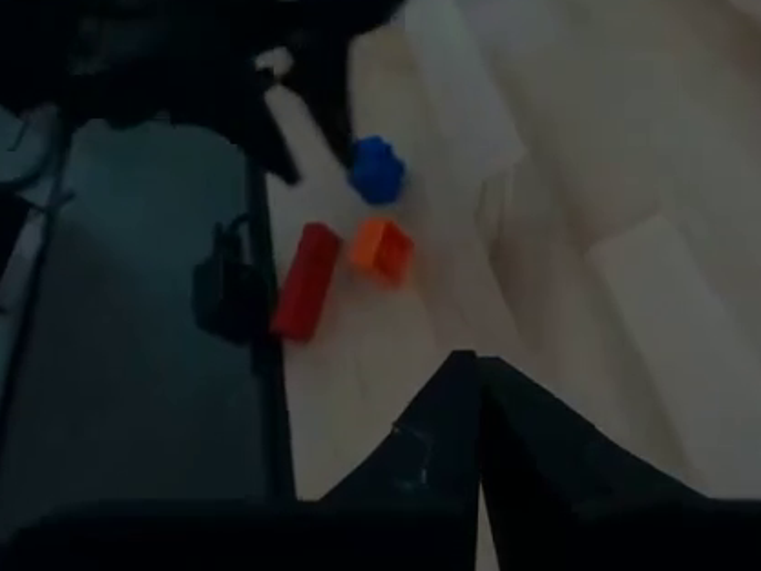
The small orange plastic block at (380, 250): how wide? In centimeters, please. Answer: I'd put it at 3.7 centimeters.
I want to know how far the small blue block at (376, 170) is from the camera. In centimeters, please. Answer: Roughly 38.2 centimeters from the viewpoint.
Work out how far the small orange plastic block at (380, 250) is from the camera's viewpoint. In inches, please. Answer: 13.7 inches or so.
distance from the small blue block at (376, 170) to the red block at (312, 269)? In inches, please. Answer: Approximately 3.0 inches.
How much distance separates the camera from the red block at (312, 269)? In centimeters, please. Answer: Around 38.3 centimeters.
